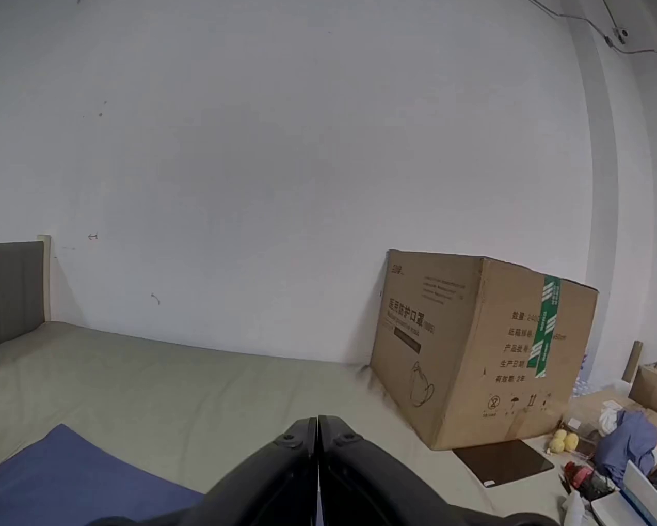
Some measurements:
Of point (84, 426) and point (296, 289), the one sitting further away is point (296, 289).
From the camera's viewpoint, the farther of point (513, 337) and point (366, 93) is point (366, 93).
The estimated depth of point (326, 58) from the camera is 108 centimetres.
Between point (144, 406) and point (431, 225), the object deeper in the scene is point (431, 225).
